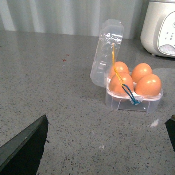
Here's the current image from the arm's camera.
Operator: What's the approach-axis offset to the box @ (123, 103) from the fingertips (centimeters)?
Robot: 12.5 cm.
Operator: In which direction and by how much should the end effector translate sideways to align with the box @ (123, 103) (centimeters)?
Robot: 4.1 cm right or so.
